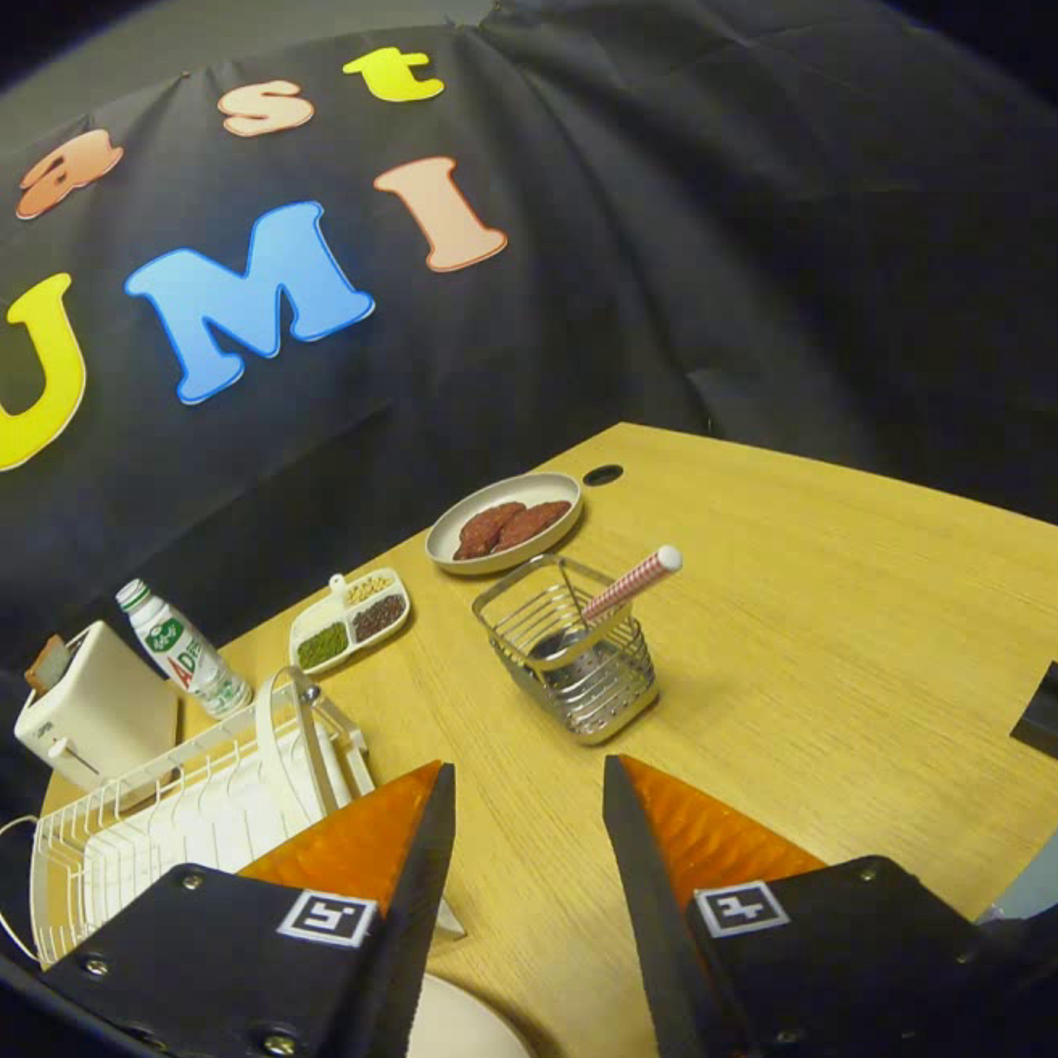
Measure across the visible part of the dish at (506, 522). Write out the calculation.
Physical size ≈ 20.3 cm
Opposite edges: (432, 560), (581, 485)
Size in pixels = √((581 − 432)² + (560 − 485)²) = 167 px
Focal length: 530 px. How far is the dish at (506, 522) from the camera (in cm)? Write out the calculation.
Depth = focal length × physical size ÷ size in pixels = 530 × 20.3 ÷ 167 = 64.4 cm
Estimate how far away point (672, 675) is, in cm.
32.8
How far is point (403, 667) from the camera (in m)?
0.468
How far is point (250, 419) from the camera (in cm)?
70.9
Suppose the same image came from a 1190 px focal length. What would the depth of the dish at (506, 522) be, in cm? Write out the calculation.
Depth = focal length × physical size ÷ size in pixels = 1190 × 20.3 ÷ 167 = 144.7 cm
